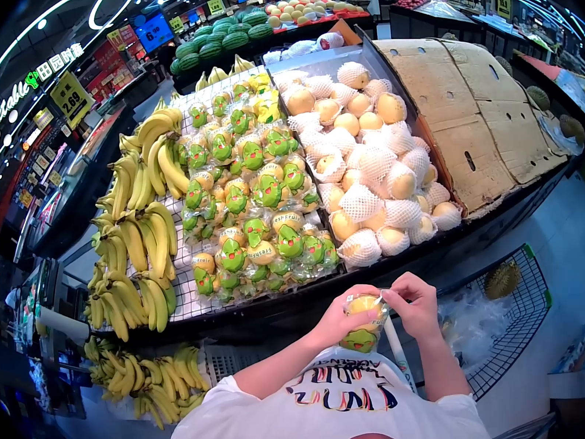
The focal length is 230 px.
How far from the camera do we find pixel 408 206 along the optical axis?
54.9 centimetres

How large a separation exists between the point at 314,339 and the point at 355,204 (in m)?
0.37

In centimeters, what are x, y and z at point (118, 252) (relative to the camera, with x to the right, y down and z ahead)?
(-68.4, 12.7, 69.1)

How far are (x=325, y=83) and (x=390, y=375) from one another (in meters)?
0.83

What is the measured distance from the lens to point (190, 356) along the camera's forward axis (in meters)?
0.78

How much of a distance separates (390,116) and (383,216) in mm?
335

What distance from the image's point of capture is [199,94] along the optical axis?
82.2 cm

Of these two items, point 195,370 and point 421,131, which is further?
point 195,370

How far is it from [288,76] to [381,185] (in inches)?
19.19

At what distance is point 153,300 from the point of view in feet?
2.09

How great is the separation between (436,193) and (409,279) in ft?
1.32

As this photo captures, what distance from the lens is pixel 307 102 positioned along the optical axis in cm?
65.6

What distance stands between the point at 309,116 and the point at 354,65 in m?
0.27

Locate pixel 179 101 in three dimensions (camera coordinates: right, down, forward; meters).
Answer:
(-0.533, -0.551, 0.860)

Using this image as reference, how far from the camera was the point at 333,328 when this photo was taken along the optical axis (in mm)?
329

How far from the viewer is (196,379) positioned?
2.326ft

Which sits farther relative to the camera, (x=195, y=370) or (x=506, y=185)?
(x=195, y=370)

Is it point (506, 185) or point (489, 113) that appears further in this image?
point (489, 113)

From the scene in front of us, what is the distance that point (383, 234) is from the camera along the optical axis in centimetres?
57.8

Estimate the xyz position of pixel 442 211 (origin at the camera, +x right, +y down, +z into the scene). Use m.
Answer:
(0.438, -0.026, 0.560)

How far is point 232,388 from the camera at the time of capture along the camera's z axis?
1.078 ft
